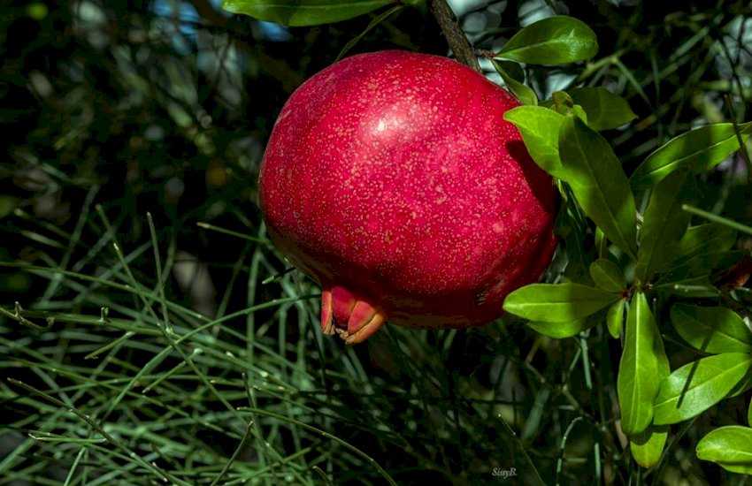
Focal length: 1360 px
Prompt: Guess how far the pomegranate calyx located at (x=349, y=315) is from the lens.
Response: Roughly 42.5 centimetres.

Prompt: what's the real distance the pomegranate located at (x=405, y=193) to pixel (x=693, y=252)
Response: My estimate is 8.2 centimetres.

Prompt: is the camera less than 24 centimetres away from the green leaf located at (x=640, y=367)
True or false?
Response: false

